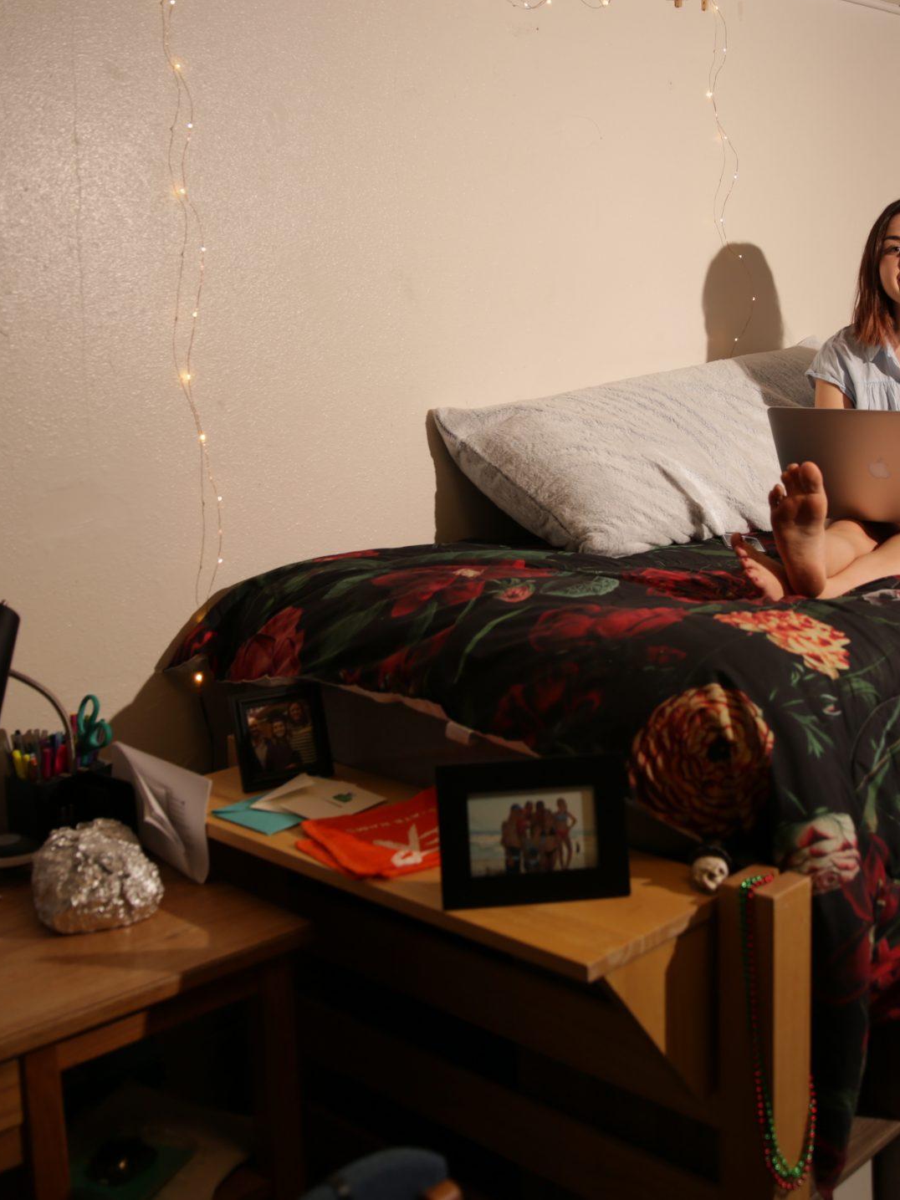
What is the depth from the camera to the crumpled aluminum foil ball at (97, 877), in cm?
173.5
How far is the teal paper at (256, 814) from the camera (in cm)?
186.1
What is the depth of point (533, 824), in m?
1.514
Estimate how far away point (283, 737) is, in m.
1.998
